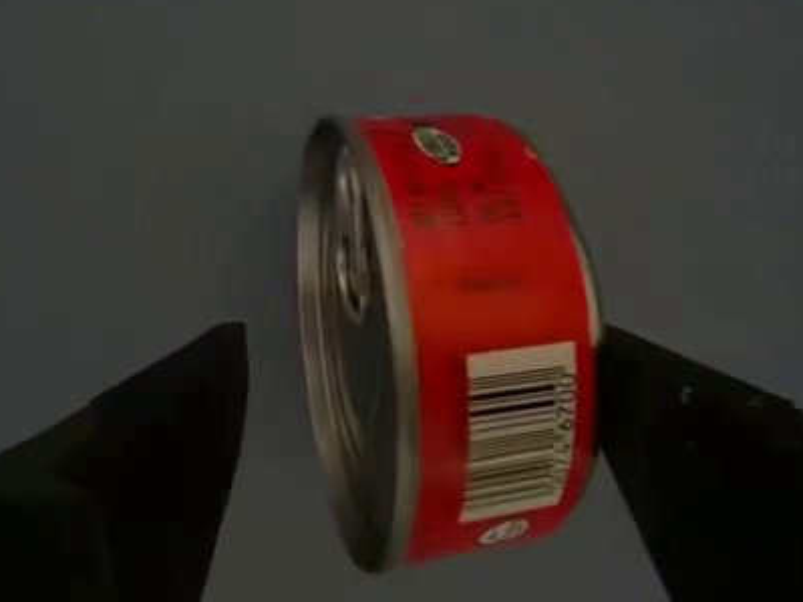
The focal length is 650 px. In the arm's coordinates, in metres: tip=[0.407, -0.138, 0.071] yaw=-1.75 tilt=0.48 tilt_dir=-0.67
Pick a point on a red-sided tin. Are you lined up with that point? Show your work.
Red-sided tin: at (447, 296)
Where the gripper would land: (424, 359)
Gap right in the image: about -0.005 m, after correcting for the viewing angle (in raw pixels, the point is right of the landing spot)
Gap up in the image: about 0.011 m
Image right, in the arm's axes = (cos(yaw), sin(yaw)) = (cos(-1.75), sin(-1.75)) = (-0.178, -0.984)
Image up, in the arm's axes = (-sin(yaw), cos(yaw)) = (0.984, -0.178)
Move = gap right * image right + gap up * image up = -0.005 * (-0.178, -0.984) + 0.011 * (0.984, -0.178) = (0.012, 0.003) m
Target = tip + move = (0.407, -0.138) + (0.012, 0.003) = (0.419, -0.135) m
Length of the move = sqrt(0.012^2 + 0.003^2) = 0.012 m
Lined up (within 0.02 m)? 0.012 < 0.02, so yes
